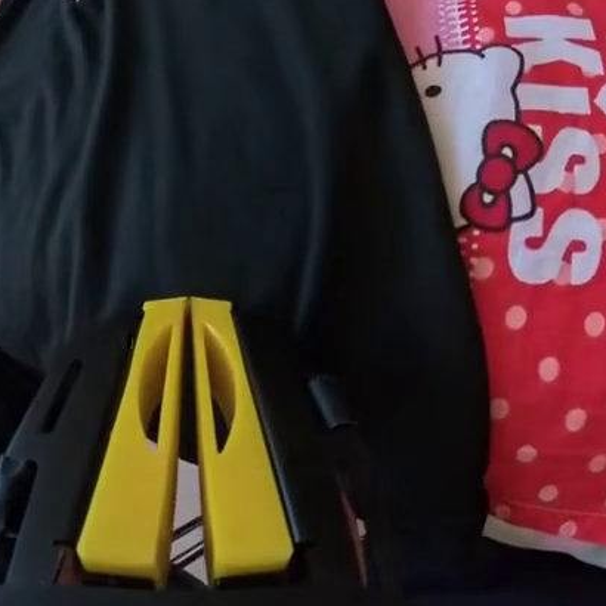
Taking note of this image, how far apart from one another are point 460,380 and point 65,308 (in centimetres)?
26.7

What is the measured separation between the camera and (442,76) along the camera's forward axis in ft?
0.603

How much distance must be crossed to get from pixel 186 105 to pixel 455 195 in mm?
177

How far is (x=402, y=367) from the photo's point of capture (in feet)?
0.599

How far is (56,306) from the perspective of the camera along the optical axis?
28.2 cm

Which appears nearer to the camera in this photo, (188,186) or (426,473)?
(426,473)

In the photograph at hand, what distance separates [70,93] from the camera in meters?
0.305

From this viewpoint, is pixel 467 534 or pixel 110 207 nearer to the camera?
pixel 467 534

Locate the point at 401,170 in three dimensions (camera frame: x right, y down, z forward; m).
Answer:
(0.046, -0.058, 0.183)

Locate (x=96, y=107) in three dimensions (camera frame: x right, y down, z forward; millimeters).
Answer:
(-155, -160, 281)

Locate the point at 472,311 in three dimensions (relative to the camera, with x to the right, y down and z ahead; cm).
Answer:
(7.1, 0.3, 17.2)

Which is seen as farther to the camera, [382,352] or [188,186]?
[188,186]

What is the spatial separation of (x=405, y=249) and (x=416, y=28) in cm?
11.9

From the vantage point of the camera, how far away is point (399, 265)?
0.182 metres

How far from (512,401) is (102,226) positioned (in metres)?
0.265

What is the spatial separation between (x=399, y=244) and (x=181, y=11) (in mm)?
249

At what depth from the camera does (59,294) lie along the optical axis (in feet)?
0.918

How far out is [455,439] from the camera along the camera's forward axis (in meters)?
0.175

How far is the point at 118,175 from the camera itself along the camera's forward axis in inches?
10.40

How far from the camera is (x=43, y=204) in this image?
0.967 feet

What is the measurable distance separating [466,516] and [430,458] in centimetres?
3.7
